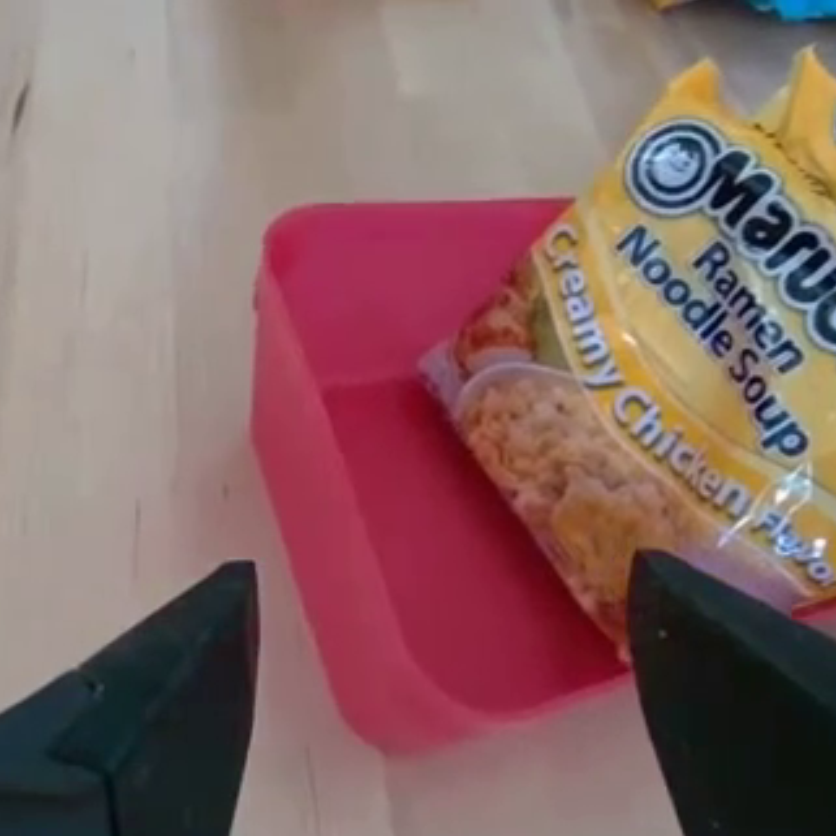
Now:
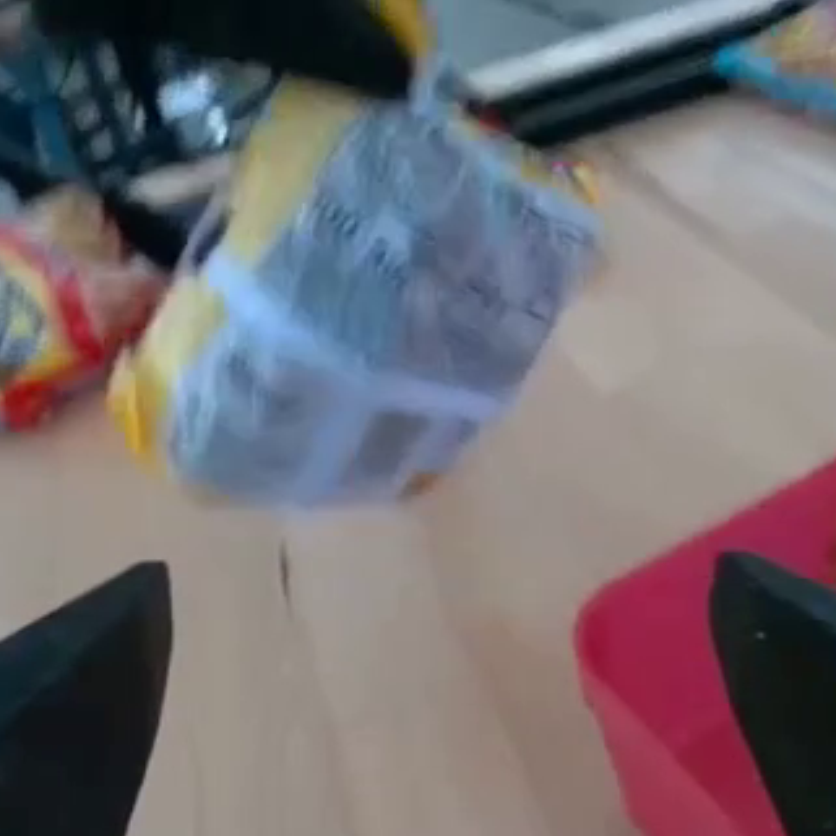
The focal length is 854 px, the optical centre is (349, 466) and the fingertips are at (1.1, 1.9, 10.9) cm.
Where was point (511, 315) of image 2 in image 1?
out of view
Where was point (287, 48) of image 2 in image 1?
out of view
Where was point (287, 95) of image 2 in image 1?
out of view
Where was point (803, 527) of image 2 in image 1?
[497, 241]
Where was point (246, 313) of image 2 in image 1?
out of view
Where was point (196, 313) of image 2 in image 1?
out of view
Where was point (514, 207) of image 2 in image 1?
out of view
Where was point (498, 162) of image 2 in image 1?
out of view
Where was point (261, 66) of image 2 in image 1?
out of view
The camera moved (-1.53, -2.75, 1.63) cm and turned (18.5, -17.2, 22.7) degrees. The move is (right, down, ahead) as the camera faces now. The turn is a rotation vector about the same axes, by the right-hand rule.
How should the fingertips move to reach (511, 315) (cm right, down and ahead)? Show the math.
Match in image 1: out of view, so can't triangulate
Depth by eye ≈ 17.3 cm
Right of the camera = (x - centre x) · depth / focal length = (511 - 349) · 17.3 / 854 = 3.3 cm
Down from the camera = (y - centre y) · depth / focal length = (315 - 466) · 17.3 / 854 = -3.1 cm
From the fingertips = (right, down, depth) - fingertips = (3.3, -3.1, 17.3) - (1.1, 1.9, 10.9) = (2.2, -5.0, 6.4) cm
Would the fingertips close on that exact spot? no
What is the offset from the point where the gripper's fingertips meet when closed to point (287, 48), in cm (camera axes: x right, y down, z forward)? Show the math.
Match in image 1: out of view, so can't triangulate
Depth by eye ≈ 15.6 cm
Right of the camera = (x - centre x) · depth / focal length = (287 - 349) · 15.6 / 854 = -1.1 cm
Down from the camera = (y - centre y) · depth / focal length = (48 - 466) · 15.6 / 854 = -7.6 cm
From the fingertips = (right, down, depth) - fingertips = (-1.1, -7.6, 15.6) - (1.1, 1.9, 10.9) = (-2.2, -9.5, 4.7) cm
Would the fingertips close on that exact spot? no
